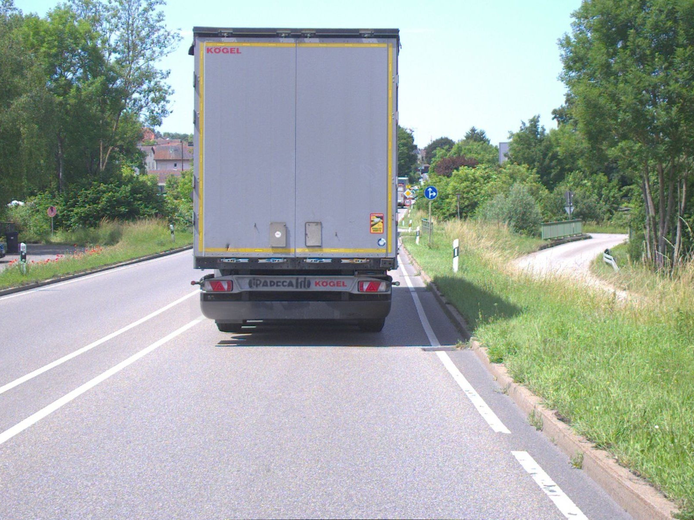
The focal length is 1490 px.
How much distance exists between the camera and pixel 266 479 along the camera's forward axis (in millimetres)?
9137

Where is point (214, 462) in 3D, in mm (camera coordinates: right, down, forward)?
(-862, 1304, 9625)

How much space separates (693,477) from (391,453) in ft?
9.19

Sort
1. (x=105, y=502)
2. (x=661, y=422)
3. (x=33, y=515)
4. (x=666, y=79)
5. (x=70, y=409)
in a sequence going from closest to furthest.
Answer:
1. (x=33, y=515)
2. (x=105, y=502)
3. (x=661, y=422)
4. (x=70, y=409)
5. (x=666, y=79)

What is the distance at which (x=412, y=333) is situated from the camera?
20964 millimetres

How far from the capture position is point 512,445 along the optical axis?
10484 mm

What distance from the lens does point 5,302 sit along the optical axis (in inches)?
1103

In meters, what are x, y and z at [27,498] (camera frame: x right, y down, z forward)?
(-1.80, 1.34, 8.40)

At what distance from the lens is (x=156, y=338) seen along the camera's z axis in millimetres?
19658

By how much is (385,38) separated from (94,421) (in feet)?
25.7

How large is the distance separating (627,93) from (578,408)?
45516mm

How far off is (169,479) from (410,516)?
1777 millimetres

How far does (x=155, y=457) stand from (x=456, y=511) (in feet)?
8.25

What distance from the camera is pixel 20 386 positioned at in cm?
1396

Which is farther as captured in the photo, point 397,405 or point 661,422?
point 397,405

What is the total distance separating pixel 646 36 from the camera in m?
55.6

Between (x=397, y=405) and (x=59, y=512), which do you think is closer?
(x=59, y=512)

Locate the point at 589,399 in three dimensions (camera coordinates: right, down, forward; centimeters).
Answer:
(185, 106, 1137)

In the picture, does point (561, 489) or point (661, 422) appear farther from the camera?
point (661, 422)

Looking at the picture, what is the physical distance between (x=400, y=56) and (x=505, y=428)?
730cm

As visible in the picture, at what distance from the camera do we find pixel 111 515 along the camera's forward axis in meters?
7.92

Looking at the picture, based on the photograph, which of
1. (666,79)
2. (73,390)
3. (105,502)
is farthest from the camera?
(666,79)

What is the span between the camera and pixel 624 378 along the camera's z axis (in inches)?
484
